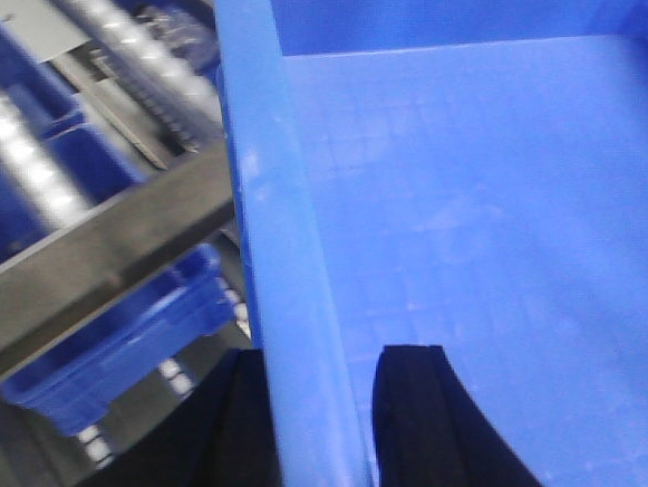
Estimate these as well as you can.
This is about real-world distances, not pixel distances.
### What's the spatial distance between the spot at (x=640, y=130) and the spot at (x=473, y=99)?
Around 11.3 centimeters.

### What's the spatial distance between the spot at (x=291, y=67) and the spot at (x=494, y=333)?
Around 20.9 centimeters.

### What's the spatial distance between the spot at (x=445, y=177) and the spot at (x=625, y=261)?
Around 11.0 centimeters.

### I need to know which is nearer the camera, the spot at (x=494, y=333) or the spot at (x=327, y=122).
Going with the spot at (x=494, y=333).

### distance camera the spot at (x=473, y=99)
33.8 centimeters, roughly.

